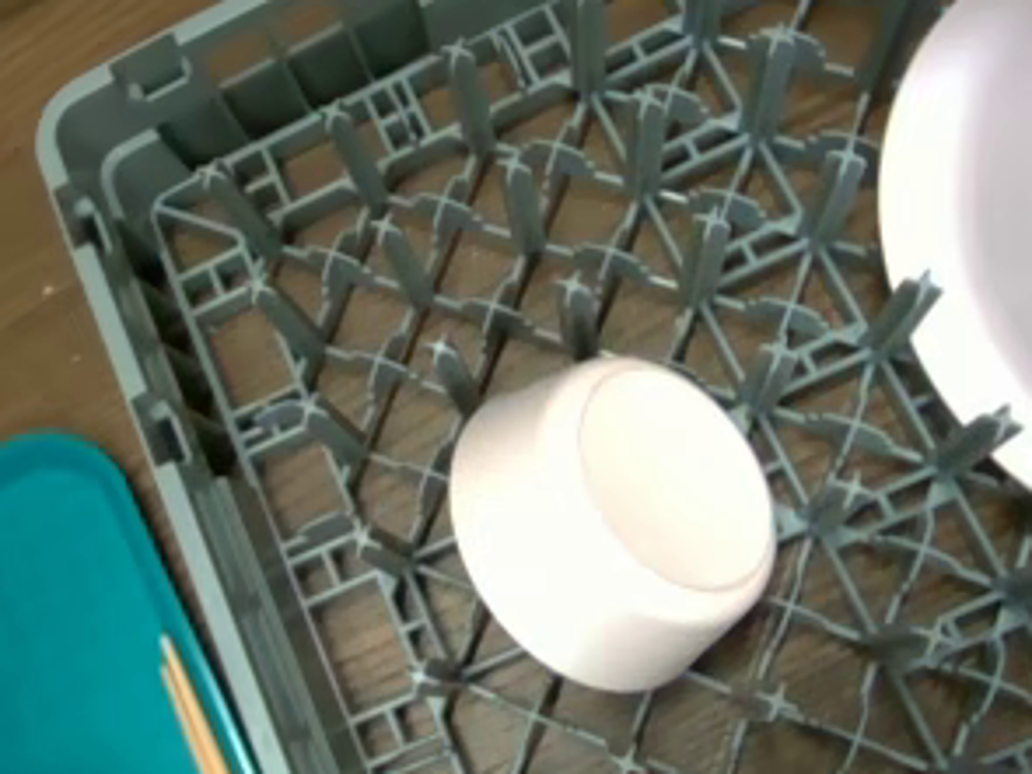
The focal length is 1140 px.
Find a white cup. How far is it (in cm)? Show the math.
Position in the image: (606, 485)
Opposite edges: (493, 399), (724, 630)
Span in pixels = √((724 − 493)² + (630 − 399)²) = 327 px
True span ≈ 10.9 cm
Distance from the camera = focal length × true span ÷ span in pixels = 1140 × 10.9 ÷ 327 = 38.0 cm
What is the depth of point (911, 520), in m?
0.441
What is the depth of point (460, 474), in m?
0.392
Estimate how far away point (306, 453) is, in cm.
50.5
